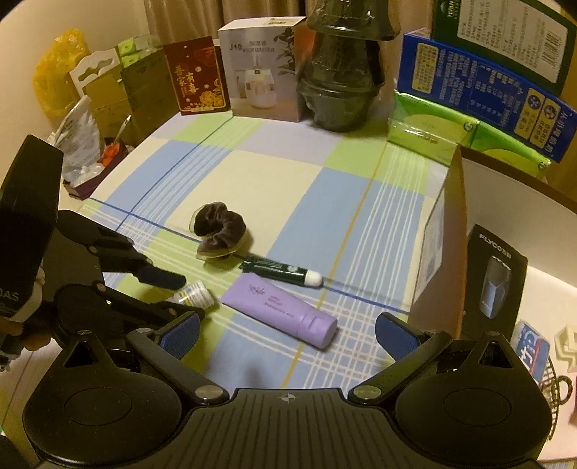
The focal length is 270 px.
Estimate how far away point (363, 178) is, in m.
0.347
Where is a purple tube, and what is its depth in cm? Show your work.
Pixel: (251, 295)
Opposite edges: (272, 326), (288, 293)
Size in the image = √((288 - 272)² + (326 - 293)²) = 37 px
Real size ≈ 3.2 cm
Depth = focal length × real size / size in the image = 270 × 3.2 / 37 = 23.4 cm
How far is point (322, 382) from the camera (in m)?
0.207
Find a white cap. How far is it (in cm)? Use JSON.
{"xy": [313, 279], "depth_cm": 25.6}
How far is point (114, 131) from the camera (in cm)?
91.6
